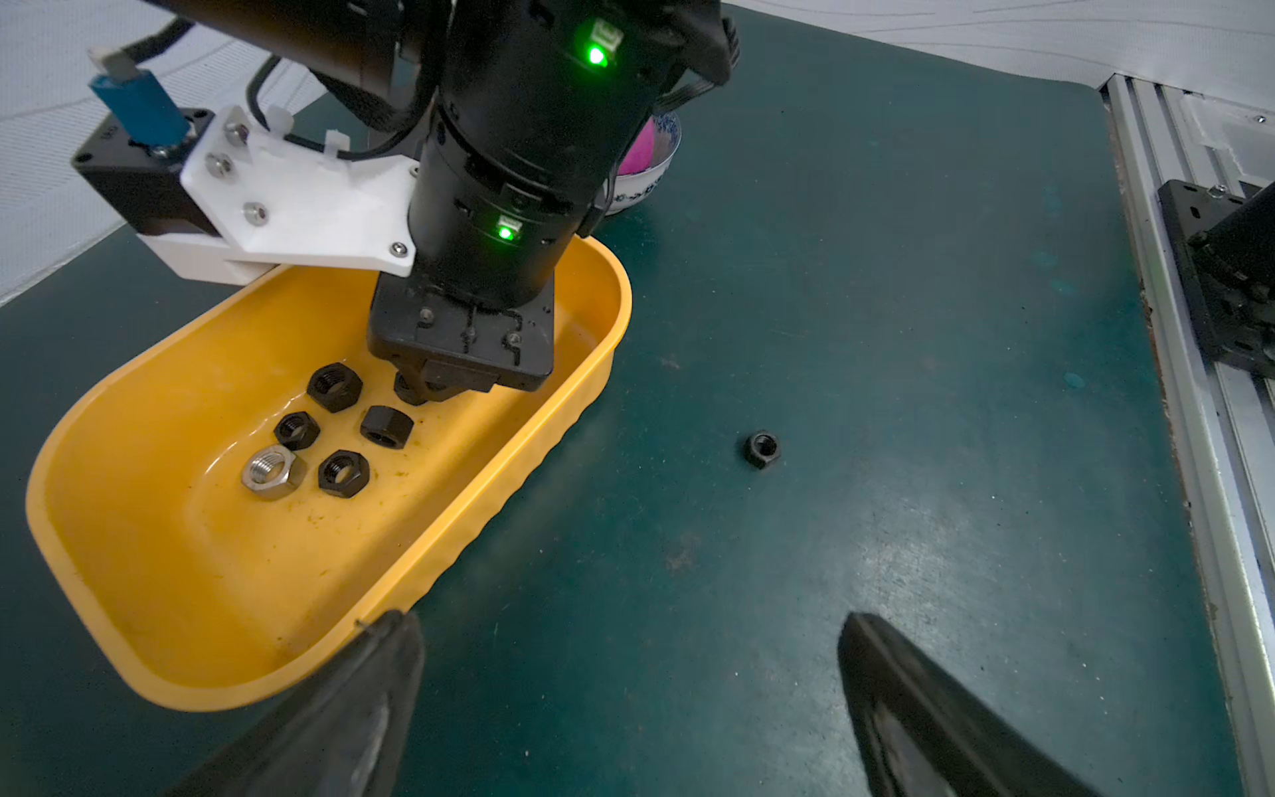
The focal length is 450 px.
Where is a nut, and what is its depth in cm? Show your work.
Position in the image: (334, 388)
Opposite edges: (317, 370), (354, 404)
Apparent span = √((354 − 317)² + (404 − 370)²) = 50 px
True span ≈ 2.9 cm
Distance from the camera = focal length × true span ÷ apparent span = 450 × 2.9 ÷ 50 = 26.1 cm
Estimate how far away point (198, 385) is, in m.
0.221
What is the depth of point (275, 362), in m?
0.246
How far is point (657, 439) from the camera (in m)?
0.262
